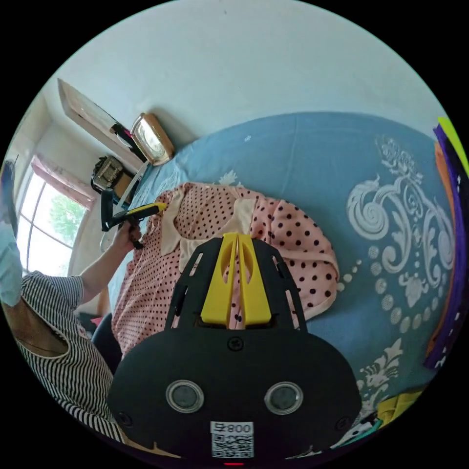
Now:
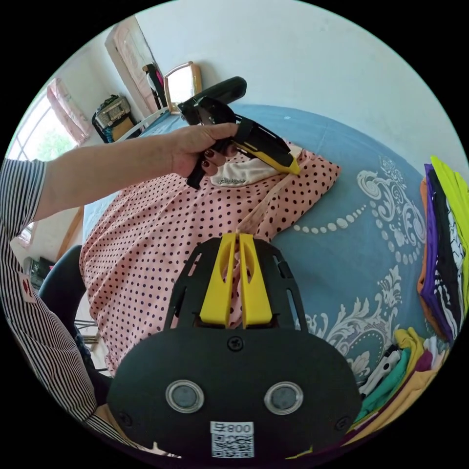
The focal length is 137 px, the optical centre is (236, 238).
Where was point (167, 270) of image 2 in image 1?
hidden
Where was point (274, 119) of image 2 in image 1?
[235, 148]
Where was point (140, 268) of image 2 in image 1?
hidden
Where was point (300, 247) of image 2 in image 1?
hidden
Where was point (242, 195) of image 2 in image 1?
hidden
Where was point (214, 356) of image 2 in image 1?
on the gripper
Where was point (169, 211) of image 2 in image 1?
[159, 297]
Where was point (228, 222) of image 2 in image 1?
hidden
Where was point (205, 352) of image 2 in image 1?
on the gripper
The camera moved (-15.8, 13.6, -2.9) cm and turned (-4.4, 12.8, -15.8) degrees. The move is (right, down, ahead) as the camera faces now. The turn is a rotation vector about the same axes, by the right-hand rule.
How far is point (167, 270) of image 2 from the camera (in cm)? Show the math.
Same point in image 1: hidden, so can't triangulate
Estimated depth ~ 24.8 cm
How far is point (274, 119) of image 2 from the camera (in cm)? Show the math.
Same point in image 1: (235, 148)
Lens distortion: too large to triangulate
Estimated depth ~ 42.5 cm
